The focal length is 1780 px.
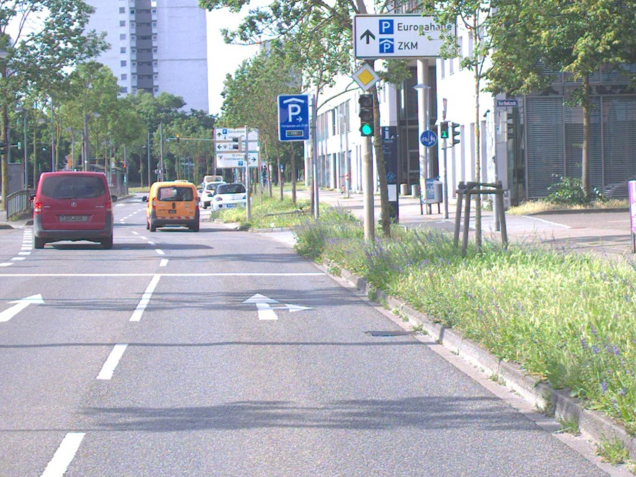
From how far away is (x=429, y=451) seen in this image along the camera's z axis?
33.8 ft

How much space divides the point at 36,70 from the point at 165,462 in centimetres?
6241

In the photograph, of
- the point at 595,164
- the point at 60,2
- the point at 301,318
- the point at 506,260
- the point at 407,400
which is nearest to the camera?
the point at 407,400

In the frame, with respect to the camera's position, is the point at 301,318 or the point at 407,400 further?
the point at 301,318

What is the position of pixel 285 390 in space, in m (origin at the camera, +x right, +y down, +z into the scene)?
(-0.24, 1.13, 13.32)

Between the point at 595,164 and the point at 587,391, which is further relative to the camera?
the point at 595,164

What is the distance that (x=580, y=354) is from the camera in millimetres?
12932

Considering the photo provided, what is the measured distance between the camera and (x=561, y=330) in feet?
47.5

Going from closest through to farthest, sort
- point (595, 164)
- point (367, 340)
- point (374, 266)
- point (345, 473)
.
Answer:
1. point (345, 473)
2. point (367, 340)
3. point (374, 266)
4. point (595, 164)

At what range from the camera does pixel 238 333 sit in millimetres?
18560

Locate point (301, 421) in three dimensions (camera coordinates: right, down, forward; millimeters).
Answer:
(-104, 1182, 11597)

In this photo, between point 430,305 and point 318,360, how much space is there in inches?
158

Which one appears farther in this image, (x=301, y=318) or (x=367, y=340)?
(x=301, y=318)

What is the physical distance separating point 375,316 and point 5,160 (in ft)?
152

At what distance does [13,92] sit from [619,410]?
63.7 meters

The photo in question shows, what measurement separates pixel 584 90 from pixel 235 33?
935 inches

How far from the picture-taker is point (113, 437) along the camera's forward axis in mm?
10975

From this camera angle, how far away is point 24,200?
74.6 m

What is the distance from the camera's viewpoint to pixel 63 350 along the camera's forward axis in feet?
55.1

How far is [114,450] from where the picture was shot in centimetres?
1039

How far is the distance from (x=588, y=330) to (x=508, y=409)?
1.91 m

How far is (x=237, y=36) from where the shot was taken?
37.3m

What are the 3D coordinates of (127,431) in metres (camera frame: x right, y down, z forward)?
(-1.20, 1.20, 11.23)
